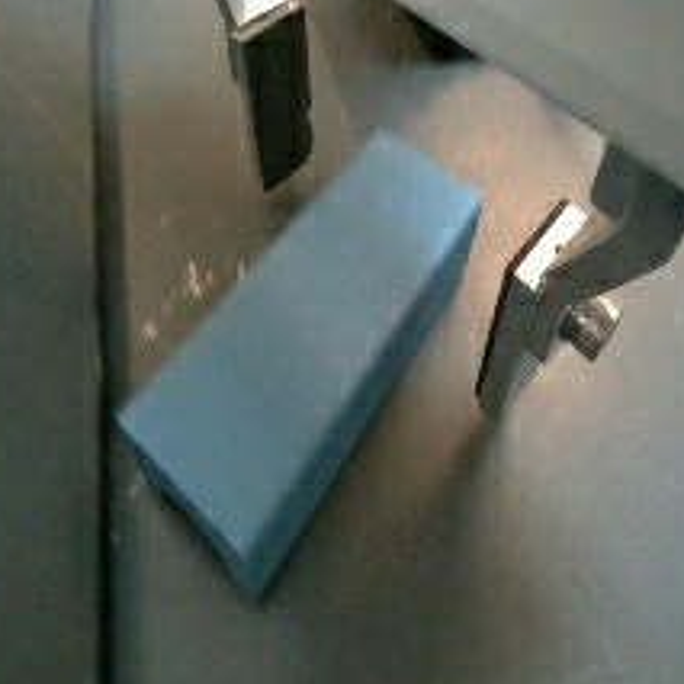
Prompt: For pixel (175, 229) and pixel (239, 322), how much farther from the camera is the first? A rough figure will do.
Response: Around 5 centimeters, I think.

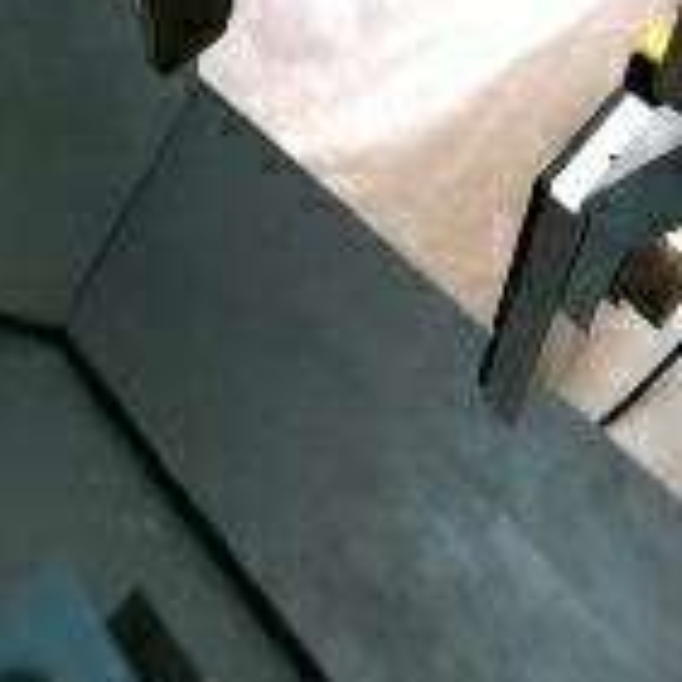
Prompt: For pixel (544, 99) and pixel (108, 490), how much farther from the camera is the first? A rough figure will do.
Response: Around 20 centimeters, I think.

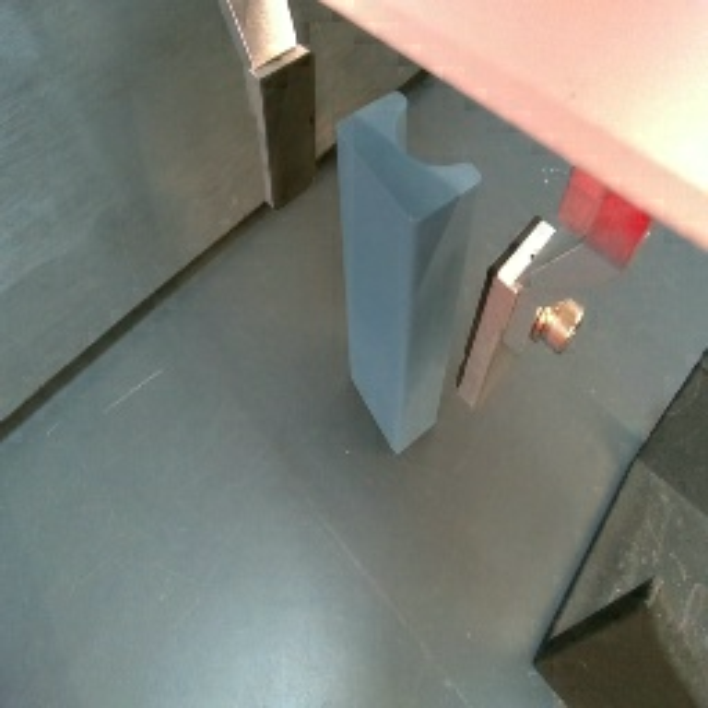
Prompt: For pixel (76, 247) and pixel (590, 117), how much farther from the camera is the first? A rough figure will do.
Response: Around 14 centimeters, I think.

